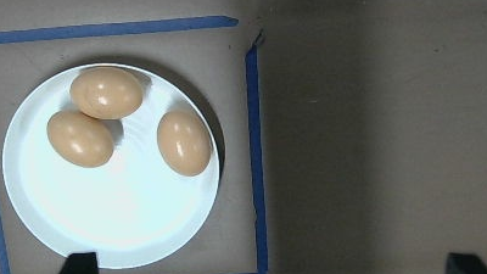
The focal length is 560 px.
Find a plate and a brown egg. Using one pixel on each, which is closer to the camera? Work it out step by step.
Plate: at (132, 211), depth ≈ 50.0 cm
Brown egg: at (80, 139), depth ≈ 44.9 cm
Depths: 44.9 < 50.0
Closer: brown egg
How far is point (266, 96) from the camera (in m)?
0.476
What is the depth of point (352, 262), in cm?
50.9
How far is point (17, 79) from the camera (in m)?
0.479
